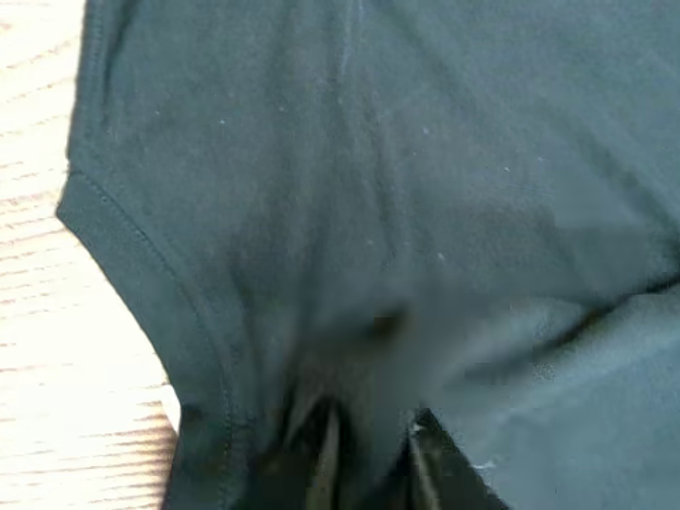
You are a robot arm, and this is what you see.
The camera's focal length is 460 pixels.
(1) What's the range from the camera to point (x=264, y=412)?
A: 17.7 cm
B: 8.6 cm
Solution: A
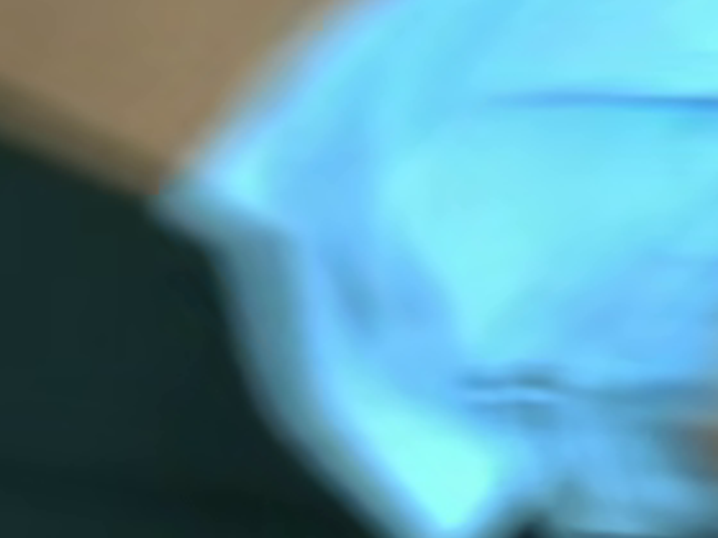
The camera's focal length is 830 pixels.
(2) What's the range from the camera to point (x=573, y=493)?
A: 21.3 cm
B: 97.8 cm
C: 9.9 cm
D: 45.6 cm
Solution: A
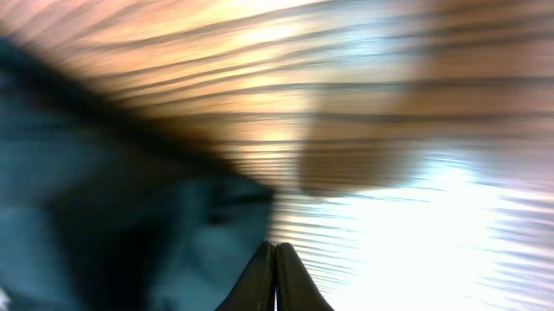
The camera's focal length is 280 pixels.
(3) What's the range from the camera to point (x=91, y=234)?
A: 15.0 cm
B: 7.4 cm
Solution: A
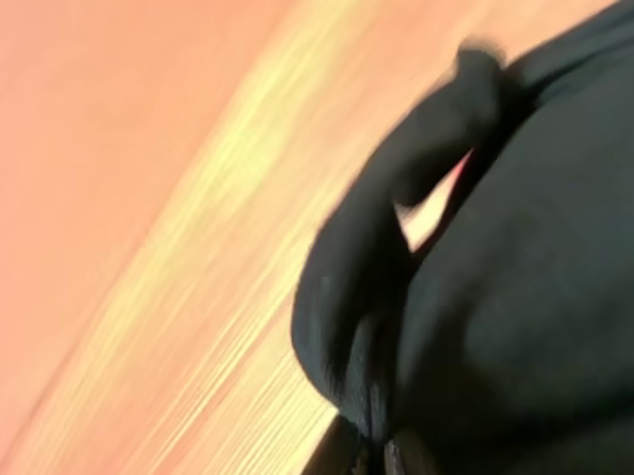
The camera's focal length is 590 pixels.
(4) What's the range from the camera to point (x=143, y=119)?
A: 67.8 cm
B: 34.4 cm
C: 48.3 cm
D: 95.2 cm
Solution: C
